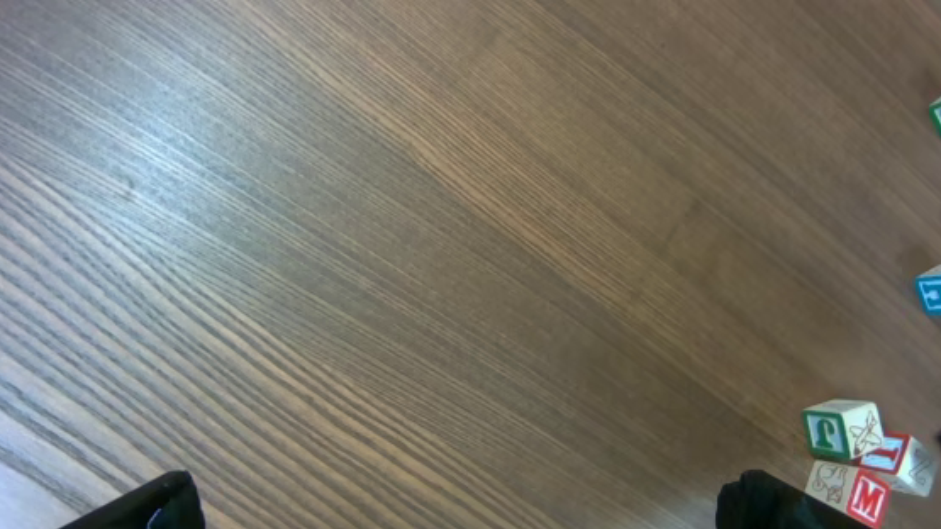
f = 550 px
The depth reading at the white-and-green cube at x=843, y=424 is 13.6 in.
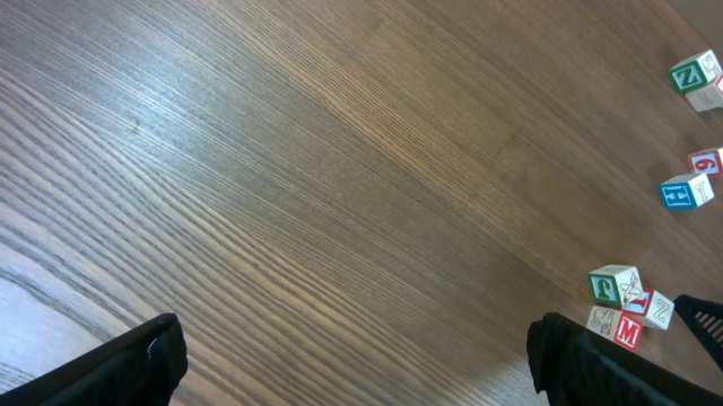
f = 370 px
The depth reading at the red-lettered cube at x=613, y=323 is 13.4 in.
